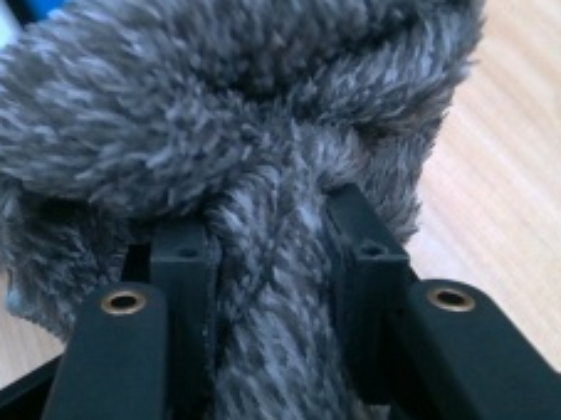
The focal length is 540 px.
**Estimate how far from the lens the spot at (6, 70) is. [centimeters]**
7.7 cm

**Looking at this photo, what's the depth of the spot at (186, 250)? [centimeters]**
7.7 cm

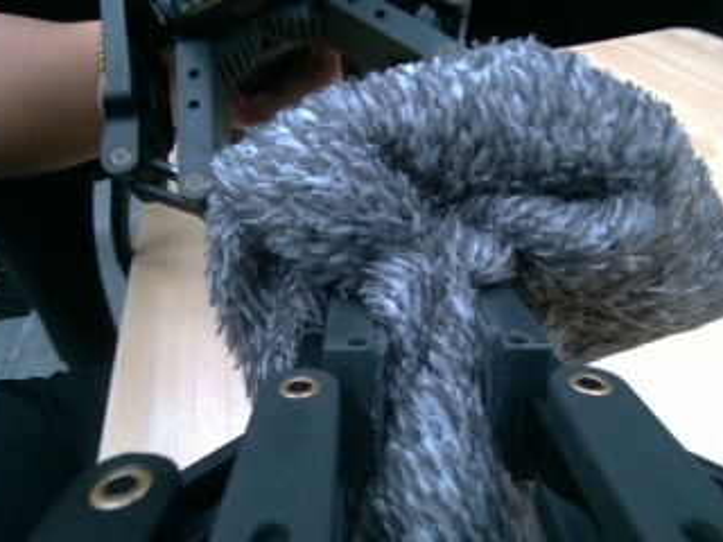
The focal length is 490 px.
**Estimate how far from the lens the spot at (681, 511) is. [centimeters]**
4.6 cm

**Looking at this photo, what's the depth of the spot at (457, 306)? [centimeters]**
8.3 cm

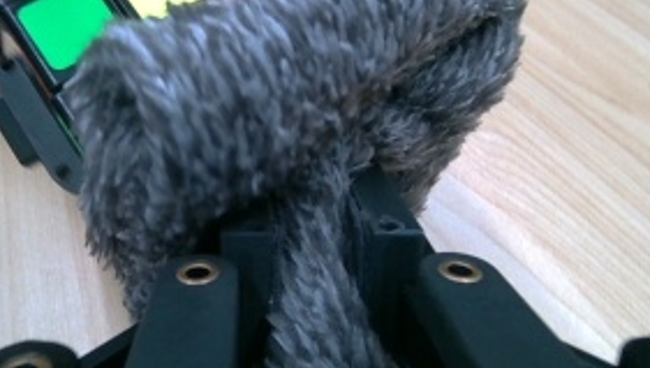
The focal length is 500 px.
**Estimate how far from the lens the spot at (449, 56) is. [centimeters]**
9.3 cm

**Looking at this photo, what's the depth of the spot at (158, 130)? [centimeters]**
6.7 cm

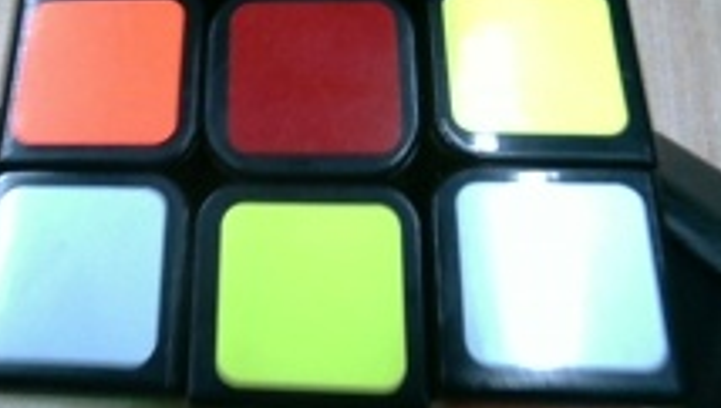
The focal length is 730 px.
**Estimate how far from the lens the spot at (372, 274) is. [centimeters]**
5.4 cm

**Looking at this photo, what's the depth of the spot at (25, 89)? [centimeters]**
5.6 cm

